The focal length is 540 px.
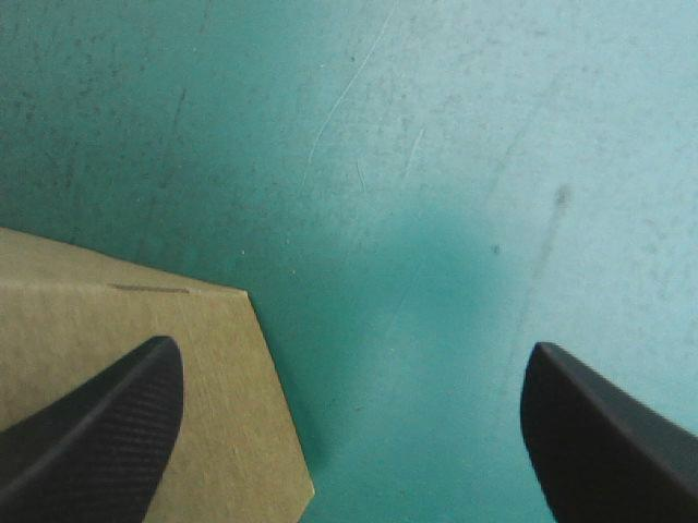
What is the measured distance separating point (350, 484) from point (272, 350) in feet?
0.255

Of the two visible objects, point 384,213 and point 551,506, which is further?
point 384,213

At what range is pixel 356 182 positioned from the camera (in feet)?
0.867

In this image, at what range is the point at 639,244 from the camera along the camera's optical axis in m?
0.245

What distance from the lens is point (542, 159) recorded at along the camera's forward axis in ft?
0.819

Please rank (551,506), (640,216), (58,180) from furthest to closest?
(58,180) > (640,216) > (551,506)

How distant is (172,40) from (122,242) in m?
0.107

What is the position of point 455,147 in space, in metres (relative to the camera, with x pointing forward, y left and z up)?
(0.256, -0.051, 0.042)

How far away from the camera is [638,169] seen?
0.243 meters

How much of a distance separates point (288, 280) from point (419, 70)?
0.121 metres

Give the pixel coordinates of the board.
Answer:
(132,316)

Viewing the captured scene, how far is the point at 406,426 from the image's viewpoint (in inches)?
10.50

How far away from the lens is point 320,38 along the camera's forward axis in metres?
0.263

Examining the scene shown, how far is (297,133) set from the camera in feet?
0.878

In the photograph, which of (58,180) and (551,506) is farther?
(58,180)

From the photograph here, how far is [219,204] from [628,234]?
0.641ft

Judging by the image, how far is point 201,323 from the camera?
8.08 inches

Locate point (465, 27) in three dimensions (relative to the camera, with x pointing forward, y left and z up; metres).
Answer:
(0.252, -0.054, 0.097)
